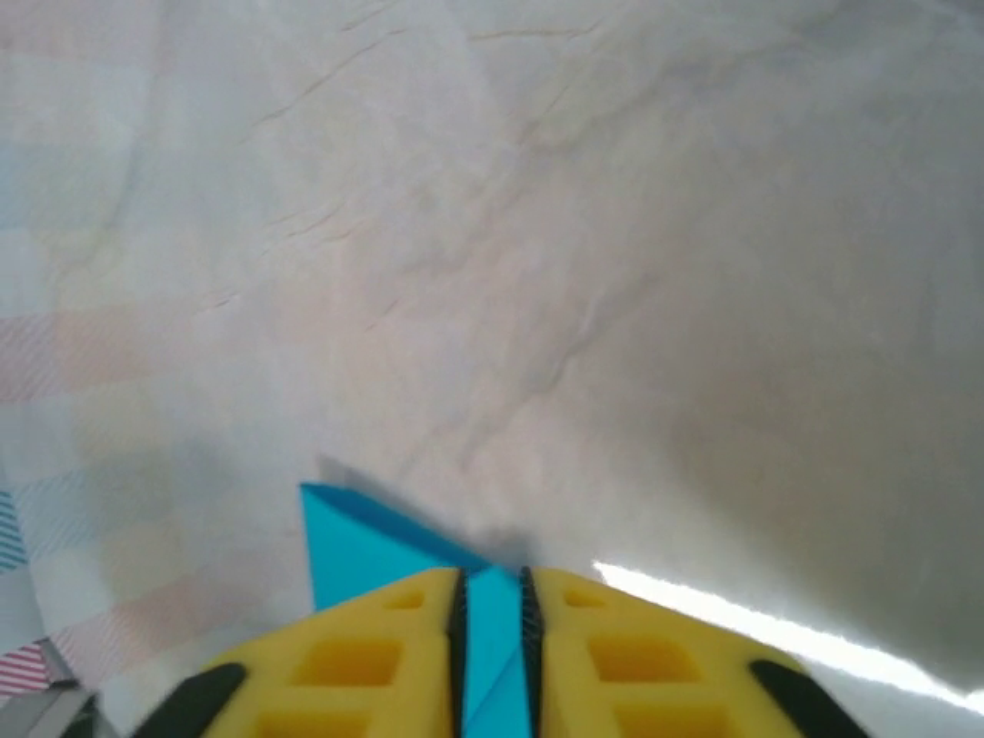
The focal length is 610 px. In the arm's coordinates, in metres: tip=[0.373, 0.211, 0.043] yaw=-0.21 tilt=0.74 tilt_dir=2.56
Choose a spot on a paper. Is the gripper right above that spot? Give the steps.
Paper: at (362, 545)
Where the gripper would land: (600, 526)
Error right in the image ~ -0.067 m
Error up in the image ~ -0.025 m
Image right, in the arm's axes = (cos(yaw), sin(yaw)) = (cos(-0.21), sin(-0.21)) = (0.978, -0.208)
Image up, in the arm's axes = (-sin(yaw), cos(yaw)) = (0.208, 0.978)
Move = error right * image right + error up * image up = -0.067 * (0.978, -0.208) + (-0.025) * (0.208, 0.978) = (-0.071, -0.011) m
Target = tip + move = (0.373, 0.211) + (-0.071, -0.011) = (0.302, 0.200) m
Distance to move = sqrt((-0.071)**2 + (-0.011)**2) = 0.072 m
Lined up (within 0.02 m)? 0.072 >= 0.02, so no
